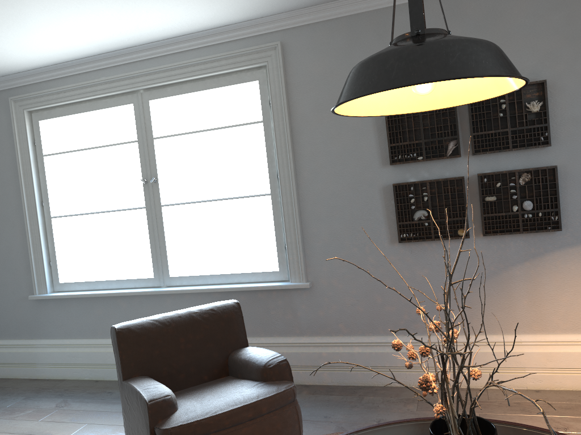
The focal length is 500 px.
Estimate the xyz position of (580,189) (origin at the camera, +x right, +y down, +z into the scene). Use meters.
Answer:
(1.82, -0.16, 3.17)

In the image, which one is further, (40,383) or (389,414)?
(40,383)

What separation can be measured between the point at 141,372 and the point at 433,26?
2858 millimetres

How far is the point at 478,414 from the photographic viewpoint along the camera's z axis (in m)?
3.04

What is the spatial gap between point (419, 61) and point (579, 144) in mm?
2526

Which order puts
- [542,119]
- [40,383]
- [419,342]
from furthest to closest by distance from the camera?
[40,383] > [419,342] > [542,119]

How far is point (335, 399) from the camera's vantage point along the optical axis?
3473mm

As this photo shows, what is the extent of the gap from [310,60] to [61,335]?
10.7ft

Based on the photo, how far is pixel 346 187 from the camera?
3.63m

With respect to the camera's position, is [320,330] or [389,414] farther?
[320,330]

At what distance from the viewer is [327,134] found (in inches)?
143

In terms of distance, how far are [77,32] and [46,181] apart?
155 centimetres

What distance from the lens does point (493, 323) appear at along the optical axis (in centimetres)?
339

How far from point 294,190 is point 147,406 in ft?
6.09

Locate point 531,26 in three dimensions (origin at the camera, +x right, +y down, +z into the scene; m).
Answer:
(1.53, -1.19, 3.18)

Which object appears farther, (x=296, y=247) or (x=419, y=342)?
(x=296, y=247)

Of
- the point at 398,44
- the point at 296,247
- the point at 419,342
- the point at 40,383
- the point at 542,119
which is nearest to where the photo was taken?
the point at 398,44

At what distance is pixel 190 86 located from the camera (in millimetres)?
3997

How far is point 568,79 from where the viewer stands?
314 cm

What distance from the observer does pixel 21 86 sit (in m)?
4.47

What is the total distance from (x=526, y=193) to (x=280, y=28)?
206 cm

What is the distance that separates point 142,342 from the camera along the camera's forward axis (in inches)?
114

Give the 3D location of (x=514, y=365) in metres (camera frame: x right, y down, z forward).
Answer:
(1.48, 1.00, 3.32)
